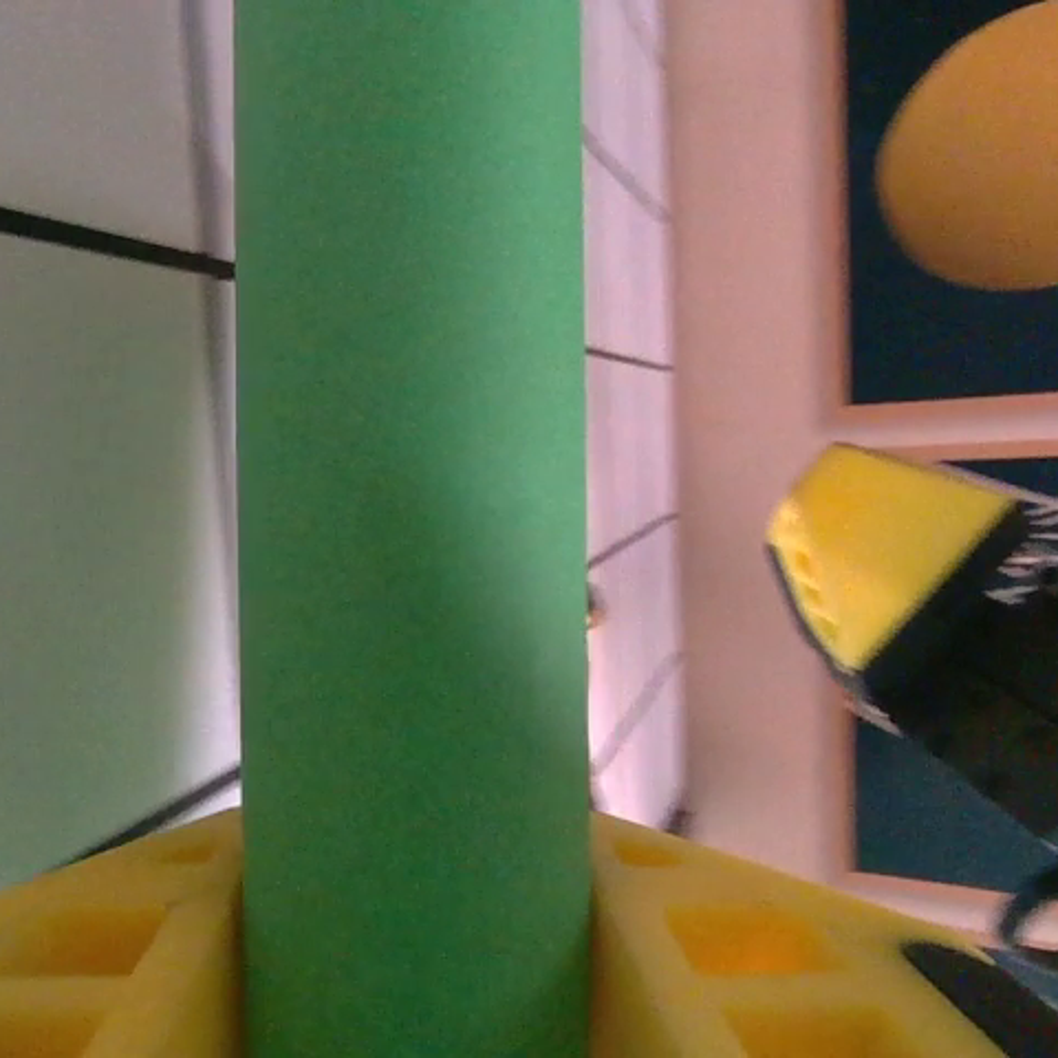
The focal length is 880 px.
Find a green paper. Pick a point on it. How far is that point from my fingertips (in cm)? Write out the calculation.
Where the fingertips would meet: at (412, 851), depth ≈ 9.4 cm
Green paper: at (411, 208), depth ≈ 6.3 cm
Ahead = object depth − fingertip depth = 6.3 − 9.4 = -3.1 cm
Right of the fingertips ≈ -0.1 cm
Down from the fingertips ≈ -5.8 cm
Total distance = √(ahead² + right² + down²) = √((-3.1)² + (-0.1)² + (-5.8)²) = 6.6 cm
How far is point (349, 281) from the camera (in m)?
0.063
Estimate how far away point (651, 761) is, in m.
0.546
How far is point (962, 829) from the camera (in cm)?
61.4
